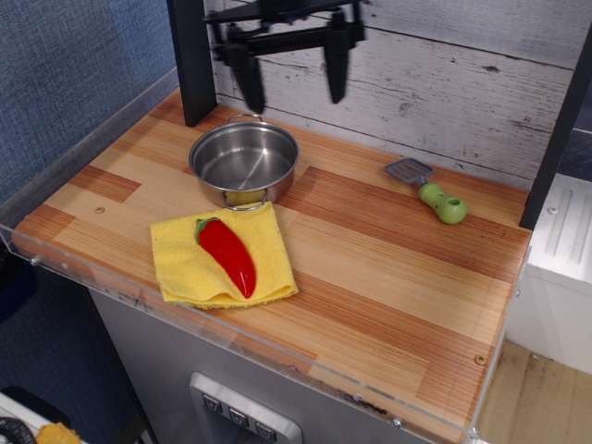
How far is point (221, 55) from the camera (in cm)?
37.5
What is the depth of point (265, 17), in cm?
35.2
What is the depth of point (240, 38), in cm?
36.6
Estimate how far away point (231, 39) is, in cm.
36.7
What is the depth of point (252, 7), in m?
0.368
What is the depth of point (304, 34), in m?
0.365
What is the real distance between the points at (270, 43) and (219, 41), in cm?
3.4
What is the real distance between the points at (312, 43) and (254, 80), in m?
0.045
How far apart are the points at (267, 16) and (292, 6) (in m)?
0.017
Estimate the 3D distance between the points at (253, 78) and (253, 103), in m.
0.018
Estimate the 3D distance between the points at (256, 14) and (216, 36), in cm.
3.2
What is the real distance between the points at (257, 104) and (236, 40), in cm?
4.4
